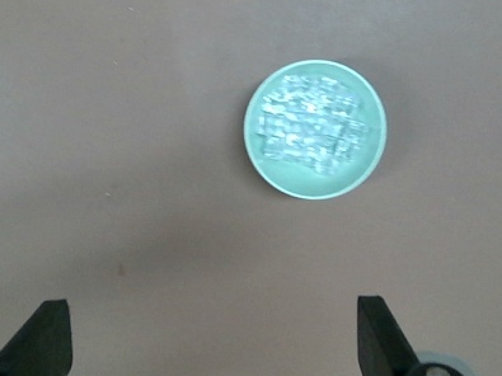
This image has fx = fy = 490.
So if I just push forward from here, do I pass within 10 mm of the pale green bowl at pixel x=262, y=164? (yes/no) no
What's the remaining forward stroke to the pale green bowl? around 329 mm
